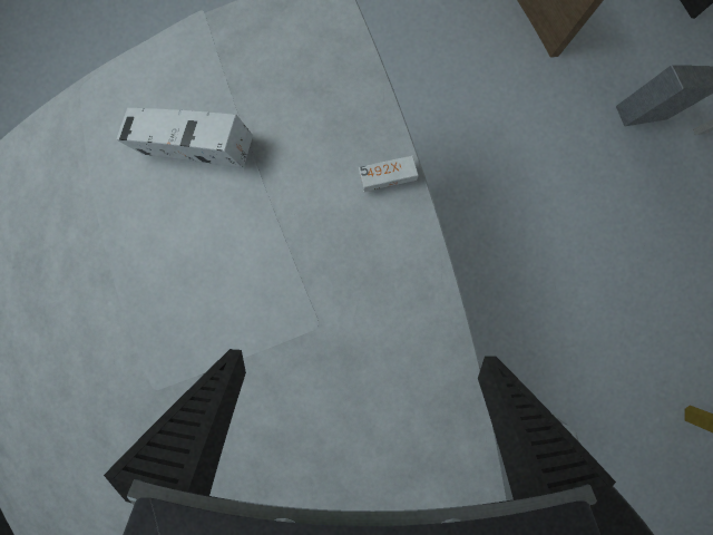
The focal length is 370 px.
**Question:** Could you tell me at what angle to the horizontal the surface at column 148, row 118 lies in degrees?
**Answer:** 0

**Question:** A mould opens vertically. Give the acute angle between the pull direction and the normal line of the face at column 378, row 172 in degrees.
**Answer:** 0

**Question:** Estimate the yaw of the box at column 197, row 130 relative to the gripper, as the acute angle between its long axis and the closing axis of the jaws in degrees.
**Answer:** 11

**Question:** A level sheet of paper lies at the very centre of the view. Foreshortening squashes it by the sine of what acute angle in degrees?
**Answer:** 87

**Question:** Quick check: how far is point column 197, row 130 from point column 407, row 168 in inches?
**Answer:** 9

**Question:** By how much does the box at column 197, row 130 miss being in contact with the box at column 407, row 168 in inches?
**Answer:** 6

